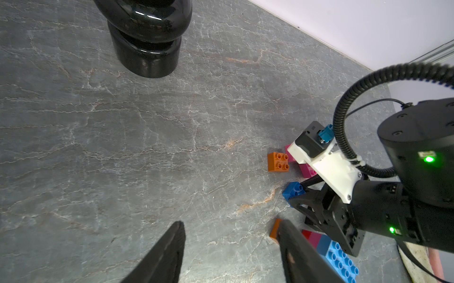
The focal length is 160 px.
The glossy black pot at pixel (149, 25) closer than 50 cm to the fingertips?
Yes.
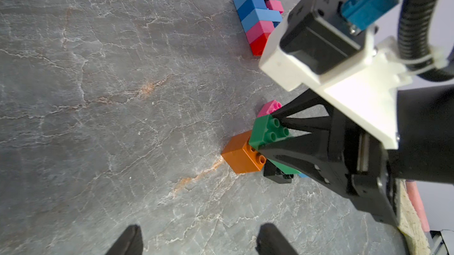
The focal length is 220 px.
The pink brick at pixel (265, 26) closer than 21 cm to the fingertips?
No.
